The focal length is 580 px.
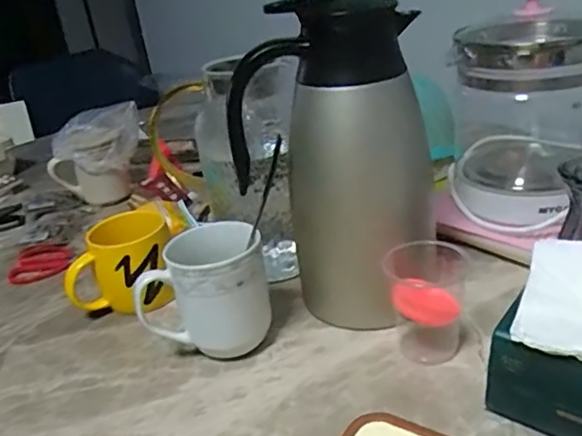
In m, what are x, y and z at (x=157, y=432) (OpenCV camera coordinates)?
(-0.102, 0.164, 0.444)

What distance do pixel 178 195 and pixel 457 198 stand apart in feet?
1.272

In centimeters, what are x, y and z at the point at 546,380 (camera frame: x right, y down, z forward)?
(16.6, 10.6, 37.2)

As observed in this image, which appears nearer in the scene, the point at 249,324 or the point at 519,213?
the point at 249,324

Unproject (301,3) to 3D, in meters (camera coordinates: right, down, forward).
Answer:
(0.008, -0.169, 0.455)

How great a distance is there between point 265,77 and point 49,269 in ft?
1.164

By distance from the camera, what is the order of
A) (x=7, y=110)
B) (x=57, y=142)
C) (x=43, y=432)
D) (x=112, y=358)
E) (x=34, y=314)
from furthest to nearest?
(x=7, y=110) > (x=57, y=142) > (x=34, y=314) > (x=112, y=358) > (x=43, y=432)

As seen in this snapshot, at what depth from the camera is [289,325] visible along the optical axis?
545 mm

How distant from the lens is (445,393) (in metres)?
0.444

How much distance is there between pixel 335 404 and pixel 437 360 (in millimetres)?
95

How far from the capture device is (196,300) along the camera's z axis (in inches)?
18.61

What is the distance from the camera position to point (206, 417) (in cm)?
45.1

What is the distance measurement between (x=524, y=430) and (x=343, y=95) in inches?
11.15

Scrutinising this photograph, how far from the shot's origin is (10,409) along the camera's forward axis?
485 mm

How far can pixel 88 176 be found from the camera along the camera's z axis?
82.1 cm

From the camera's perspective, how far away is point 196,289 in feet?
1.530

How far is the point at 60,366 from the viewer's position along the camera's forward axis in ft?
1.739

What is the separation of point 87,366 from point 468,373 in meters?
0.332

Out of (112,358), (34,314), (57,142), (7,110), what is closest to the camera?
(112,358)

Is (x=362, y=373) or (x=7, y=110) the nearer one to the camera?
(x=362, y=373)

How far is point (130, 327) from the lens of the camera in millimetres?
571

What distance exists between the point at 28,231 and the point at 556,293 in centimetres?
64.9

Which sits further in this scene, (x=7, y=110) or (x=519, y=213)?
(x=7, y=110)
